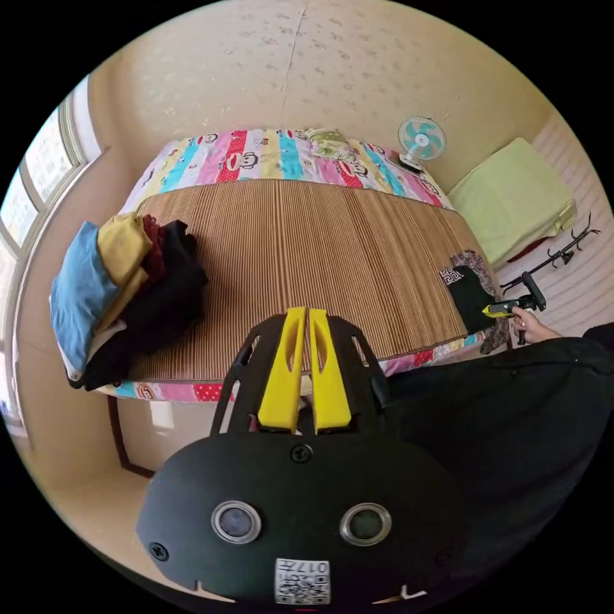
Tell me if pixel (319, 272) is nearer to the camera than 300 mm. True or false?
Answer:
false
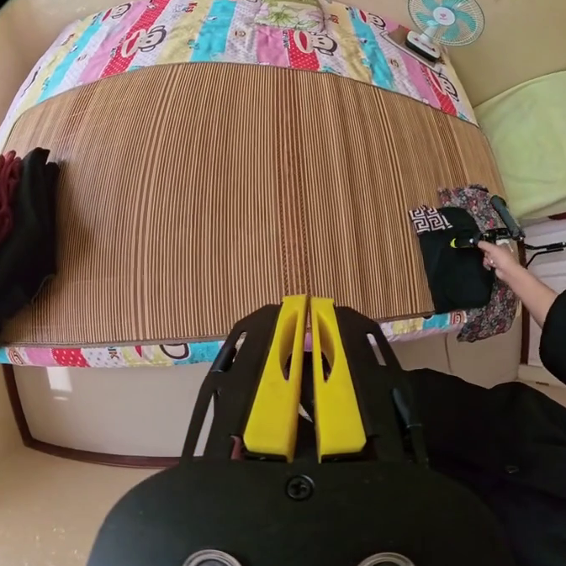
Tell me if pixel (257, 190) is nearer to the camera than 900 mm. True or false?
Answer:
true
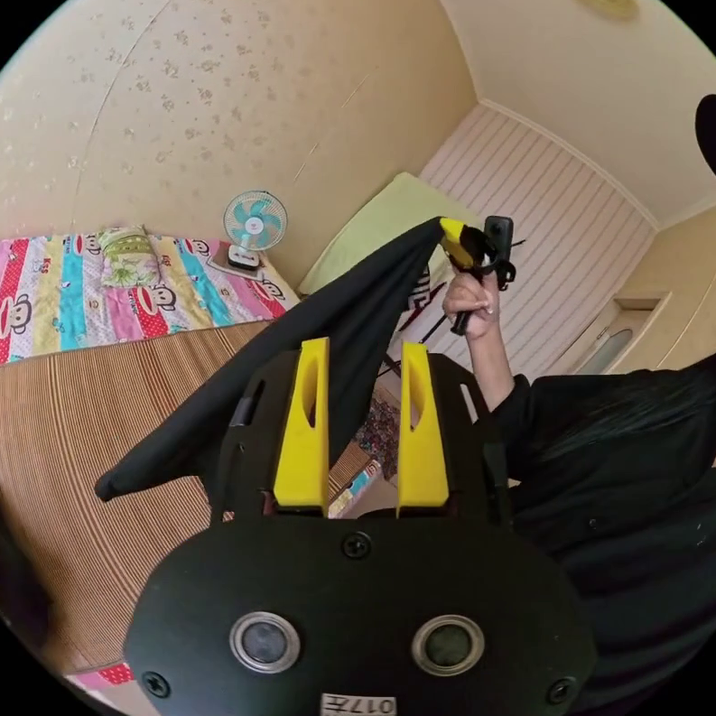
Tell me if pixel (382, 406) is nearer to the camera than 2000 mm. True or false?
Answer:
true
